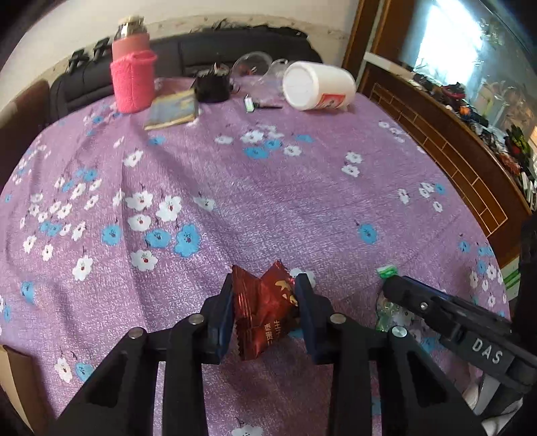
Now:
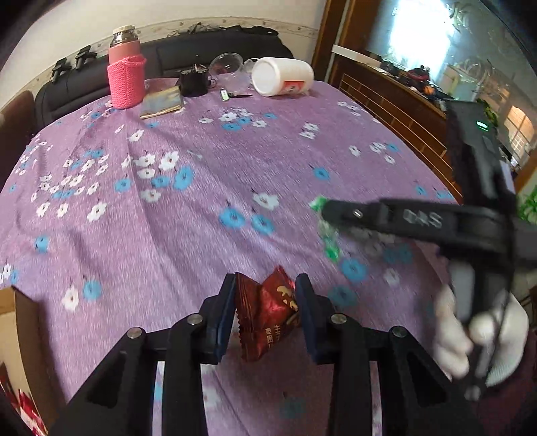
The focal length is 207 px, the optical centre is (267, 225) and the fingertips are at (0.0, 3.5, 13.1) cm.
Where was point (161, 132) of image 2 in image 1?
[166, 155]
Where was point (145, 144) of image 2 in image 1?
[142, 174]
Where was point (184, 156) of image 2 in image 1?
[188, 207]
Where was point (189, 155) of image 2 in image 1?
[195, 207]
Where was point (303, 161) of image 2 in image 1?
[347, 215]
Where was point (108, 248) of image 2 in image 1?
[97, 324]
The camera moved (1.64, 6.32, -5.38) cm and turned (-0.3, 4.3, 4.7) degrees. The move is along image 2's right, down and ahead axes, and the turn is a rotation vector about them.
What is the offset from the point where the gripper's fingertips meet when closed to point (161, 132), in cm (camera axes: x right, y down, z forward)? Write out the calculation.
Match in image 1: (166, 155)
Lens distortion: too large to triangulate
Estimated depth ≈ 24.5 cm
Right of the camera ≈ -15.0 cm
Down from the camera ≈ -13.2 cm
From the fingertips = (right, down, depth) - fingertips = (-15.0, -13.2, 24.5) - (0.0, 3.5, 13.1) = (-15.0, -16.7, 11.4) cm
Between the fingers? no
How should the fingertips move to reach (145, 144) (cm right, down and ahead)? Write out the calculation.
Match in image 1: (142, 174)
Lens distortion: too large to triangulate
Estimated depth ≈ 22.1 cm
Right of the camera ≈ -15.9 cm
Down from the camera ≈ -10.7 cm
From the fingertips = (right, down, depth) - fingertips = (-15.9, -10.7, 22.1) - (0.0, 3.5, 13.1) = (-15.9, -14.2, 9.0) cm
Between the fingers? no
